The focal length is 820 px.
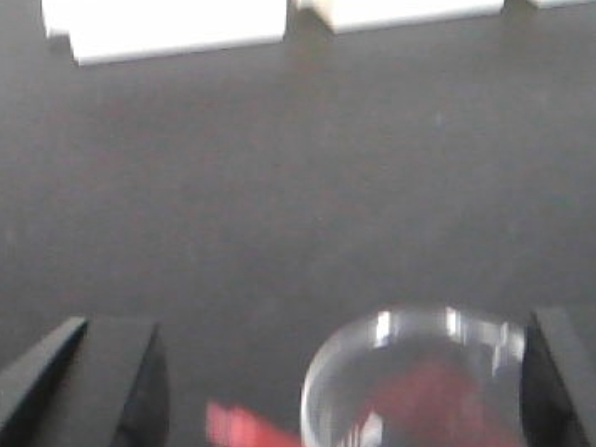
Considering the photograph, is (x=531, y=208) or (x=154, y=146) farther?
(x=154, y=146)

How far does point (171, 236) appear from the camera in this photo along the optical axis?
0.348 m

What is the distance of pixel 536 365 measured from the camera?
0.103m

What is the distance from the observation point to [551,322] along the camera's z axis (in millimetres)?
104

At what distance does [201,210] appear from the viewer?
365 mm

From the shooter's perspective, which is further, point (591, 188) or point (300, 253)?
point (591, 188)

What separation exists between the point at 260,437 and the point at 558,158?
29.1 cm

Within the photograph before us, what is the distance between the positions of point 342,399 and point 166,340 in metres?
0.120

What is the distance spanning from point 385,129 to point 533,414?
328 mm

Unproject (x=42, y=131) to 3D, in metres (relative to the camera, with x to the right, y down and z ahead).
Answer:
(-0.129, -0.047, 0.425)

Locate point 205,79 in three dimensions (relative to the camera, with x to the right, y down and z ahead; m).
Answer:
(-0.054, -0.083, 0.475)

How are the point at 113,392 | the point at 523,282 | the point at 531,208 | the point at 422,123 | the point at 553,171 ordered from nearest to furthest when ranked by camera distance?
the point at 113,392, the point at 523,282, the point at 531,208, the point at 553,171, the point at 422,123

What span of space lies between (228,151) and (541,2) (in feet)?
0.965

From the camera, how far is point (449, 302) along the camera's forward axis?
31.2cm

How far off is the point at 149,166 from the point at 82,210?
0.043 m

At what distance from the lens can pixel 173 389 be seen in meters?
0.278

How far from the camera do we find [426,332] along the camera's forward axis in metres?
0.196

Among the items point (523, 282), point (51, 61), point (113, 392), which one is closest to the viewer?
point (113, 392)

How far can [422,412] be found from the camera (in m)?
0.198

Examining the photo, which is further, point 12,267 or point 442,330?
point 12,267

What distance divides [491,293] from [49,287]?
0.167 metres

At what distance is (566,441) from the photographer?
3.59 inches

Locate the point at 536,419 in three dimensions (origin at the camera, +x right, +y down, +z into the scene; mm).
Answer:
(29, 24, 102)
